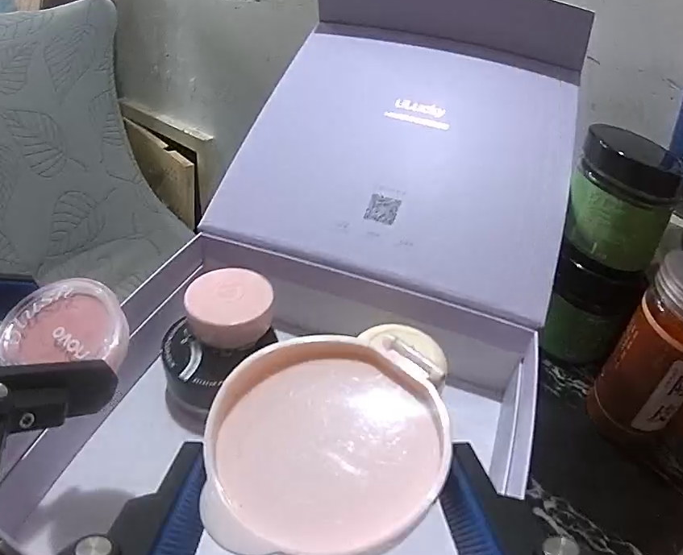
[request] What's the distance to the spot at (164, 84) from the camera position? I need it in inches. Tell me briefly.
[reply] In camera coordinates, the spot at (164, 84) has a depth of 35.0 inches.
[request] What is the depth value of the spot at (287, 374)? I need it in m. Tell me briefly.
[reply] The z-distance from the camera to the spot at (287, 374) is 0.127 metres.
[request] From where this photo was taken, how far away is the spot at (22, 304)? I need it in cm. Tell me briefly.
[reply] The depth of the spot at (22, 304) is 16.5 centimetres.
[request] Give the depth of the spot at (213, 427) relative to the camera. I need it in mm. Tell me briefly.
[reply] The spot at (213, 427) has a depth from the camera of 113 millimetres.
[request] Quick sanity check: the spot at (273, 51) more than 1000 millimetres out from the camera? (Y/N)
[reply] N.
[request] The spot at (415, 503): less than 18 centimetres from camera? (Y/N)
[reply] Y.
